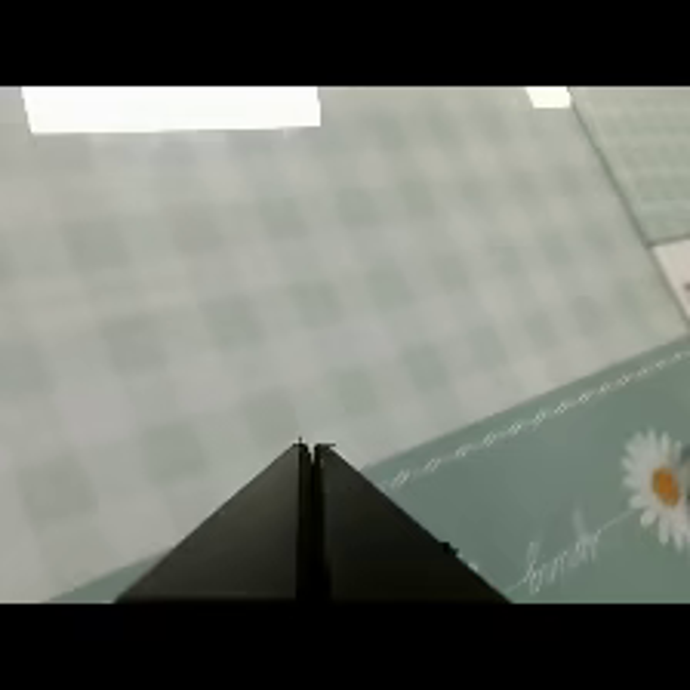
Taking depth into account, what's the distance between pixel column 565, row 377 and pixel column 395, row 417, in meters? ~0.205 m
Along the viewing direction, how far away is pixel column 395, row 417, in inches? ~22.5 in
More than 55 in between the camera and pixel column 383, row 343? no
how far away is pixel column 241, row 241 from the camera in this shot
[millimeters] ~554 mm
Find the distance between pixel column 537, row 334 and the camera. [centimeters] ~68.7 cm
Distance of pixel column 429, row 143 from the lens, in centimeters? ~69.8 cm
